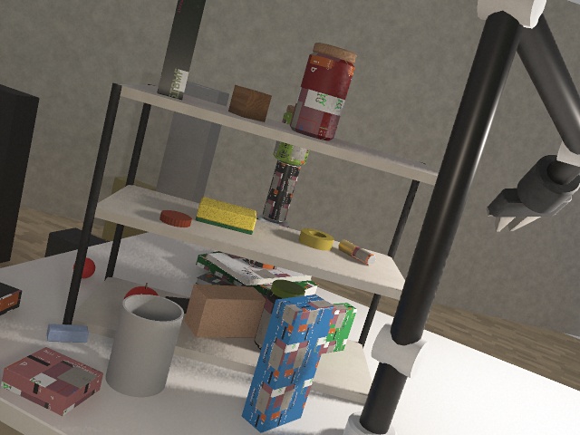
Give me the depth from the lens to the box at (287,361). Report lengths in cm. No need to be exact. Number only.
74
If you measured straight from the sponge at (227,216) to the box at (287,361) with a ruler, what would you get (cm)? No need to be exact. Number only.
28
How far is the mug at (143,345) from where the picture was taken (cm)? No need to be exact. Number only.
74
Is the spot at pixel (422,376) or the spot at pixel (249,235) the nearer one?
spot at pixel (249,235)
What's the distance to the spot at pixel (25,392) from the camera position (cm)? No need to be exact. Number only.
69
